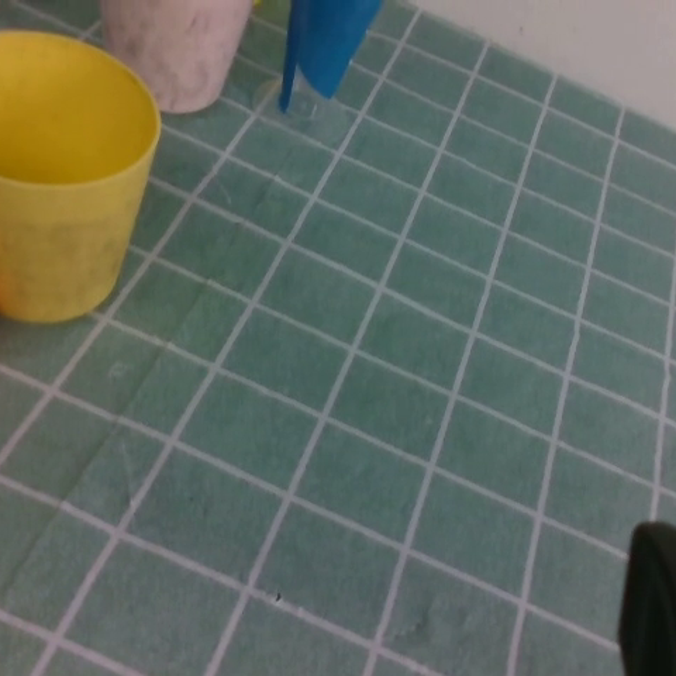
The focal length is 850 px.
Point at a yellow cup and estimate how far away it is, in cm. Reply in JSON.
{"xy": [38, 127], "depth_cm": 34.0}
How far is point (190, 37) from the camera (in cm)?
39.3
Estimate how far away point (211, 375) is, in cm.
34.7
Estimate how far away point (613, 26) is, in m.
0.545
